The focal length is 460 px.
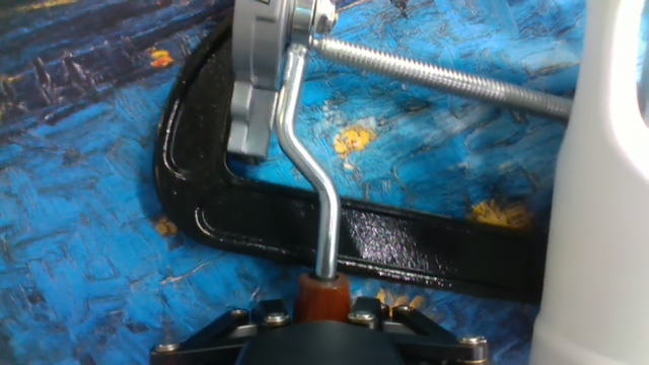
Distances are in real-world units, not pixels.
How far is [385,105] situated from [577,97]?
105 mm

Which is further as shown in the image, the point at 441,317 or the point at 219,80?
the point at 441,317

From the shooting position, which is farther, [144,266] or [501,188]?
[501,188]

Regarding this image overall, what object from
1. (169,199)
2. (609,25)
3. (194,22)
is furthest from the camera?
(194,22)

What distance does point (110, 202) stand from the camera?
10.42 inches

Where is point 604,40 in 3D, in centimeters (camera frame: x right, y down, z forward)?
(12.7, -6.3, 21.1)

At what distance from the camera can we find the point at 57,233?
26.1 centimetres

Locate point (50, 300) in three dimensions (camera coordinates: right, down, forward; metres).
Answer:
(-0.156, 0.069, 0.259)

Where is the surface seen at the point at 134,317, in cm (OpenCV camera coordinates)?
(-11.0, 8.0, 26.3)

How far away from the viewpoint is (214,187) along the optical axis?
0.257 metres

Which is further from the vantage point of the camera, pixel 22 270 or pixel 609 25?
pixel 22 270

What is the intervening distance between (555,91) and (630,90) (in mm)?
82

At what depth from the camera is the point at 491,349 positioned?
0.285m

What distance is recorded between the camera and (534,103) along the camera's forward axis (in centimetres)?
27.2

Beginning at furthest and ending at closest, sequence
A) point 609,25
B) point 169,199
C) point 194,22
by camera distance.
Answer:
point 194,22 → point 169,199 → point 609,25

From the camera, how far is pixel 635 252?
19.8 centimetres

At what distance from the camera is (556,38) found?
0.976 ft

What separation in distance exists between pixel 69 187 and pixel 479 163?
9.60 inches

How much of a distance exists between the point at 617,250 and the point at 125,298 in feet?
0.830

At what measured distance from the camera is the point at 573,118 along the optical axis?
225 mm

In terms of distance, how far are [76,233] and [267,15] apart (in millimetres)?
168

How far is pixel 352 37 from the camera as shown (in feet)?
0.932

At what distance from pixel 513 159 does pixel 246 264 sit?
177mm
